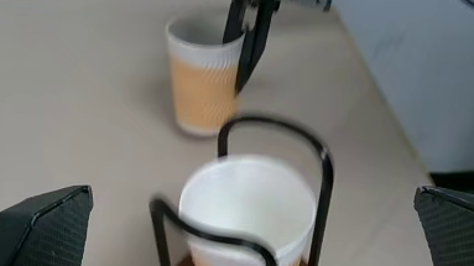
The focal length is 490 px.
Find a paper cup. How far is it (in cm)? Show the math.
Position in the image: (203, 62)
Edge pixels: (172, 78), (236, 71)
Span in the image = √((236 - 172)² + (78 - 71)²) = 64 px
Physical span ≈ 5.3 cm
Depth = focal length · physical span / span in the image = 490 · 5.3 / 64 = 40.6 cm
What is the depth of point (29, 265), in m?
0.071
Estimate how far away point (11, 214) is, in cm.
7.8
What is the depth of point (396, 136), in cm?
42.6
